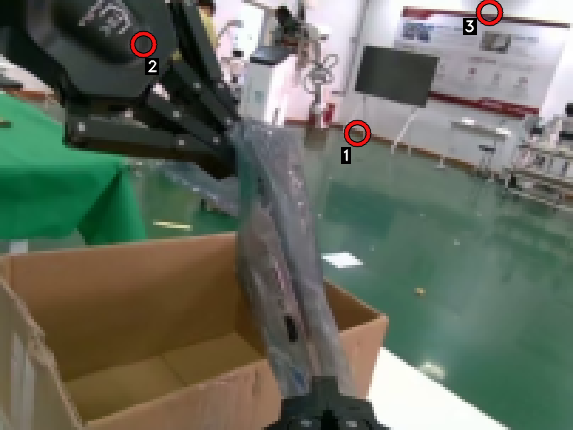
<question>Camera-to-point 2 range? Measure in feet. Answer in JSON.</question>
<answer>{"result_ft": 0.8}</answer>
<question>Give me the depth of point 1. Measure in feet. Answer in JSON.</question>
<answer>{"result_ft": 24.8}</answer>
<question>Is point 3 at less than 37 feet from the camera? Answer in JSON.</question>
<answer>{"result": true}</answer>
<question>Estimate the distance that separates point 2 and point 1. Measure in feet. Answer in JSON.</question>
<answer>{"result_ft": 24.7}</answer>
